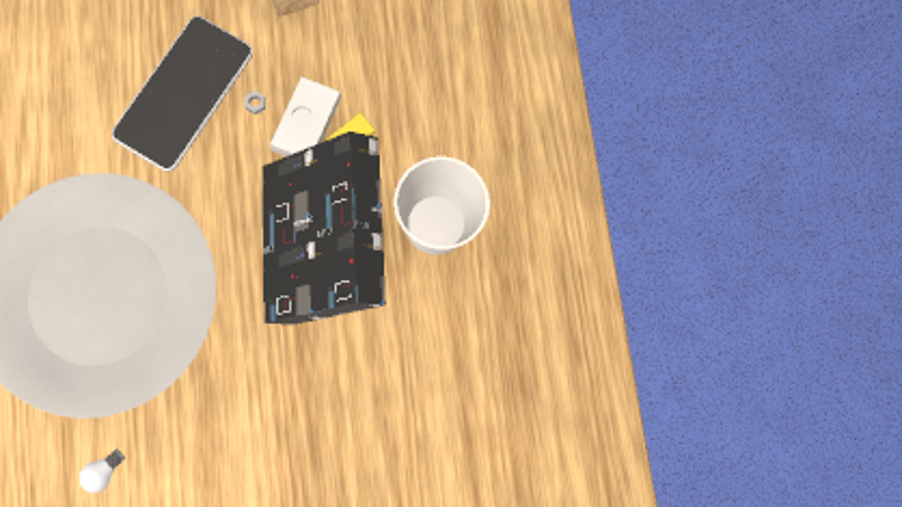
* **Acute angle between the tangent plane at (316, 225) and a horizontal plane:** 50°
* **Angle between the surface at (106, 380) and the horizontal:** 21°
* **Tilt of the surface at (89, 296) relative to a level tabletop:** 0°
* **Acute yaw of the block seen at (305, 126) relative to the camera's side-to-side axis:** 68°
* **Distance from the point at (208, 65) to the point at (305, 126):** 0.122 meters
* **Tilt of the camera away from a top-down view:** 12°
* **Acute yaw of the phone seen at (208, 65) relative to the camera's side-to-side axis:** 60°
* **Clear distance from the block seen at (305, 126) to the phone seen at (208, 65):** 0.059 meters
